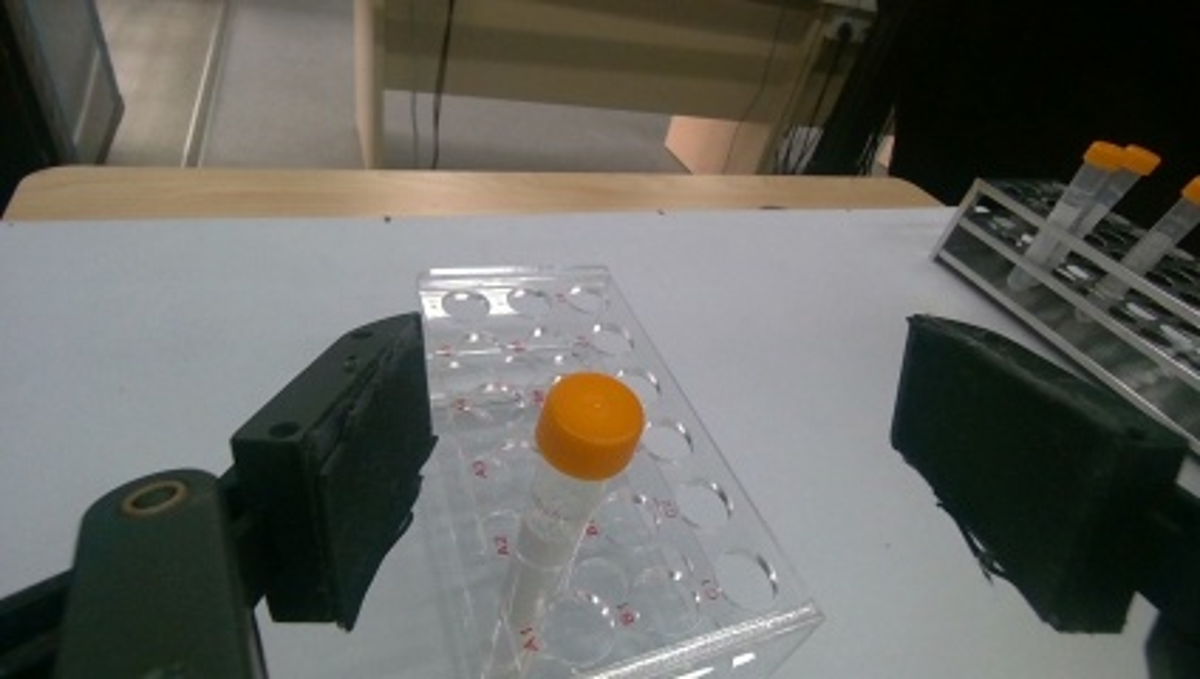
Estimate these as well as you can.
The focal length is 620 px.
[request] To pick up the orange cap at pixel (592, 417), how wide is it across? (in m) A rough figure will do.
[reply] 0.02 m, roughly.
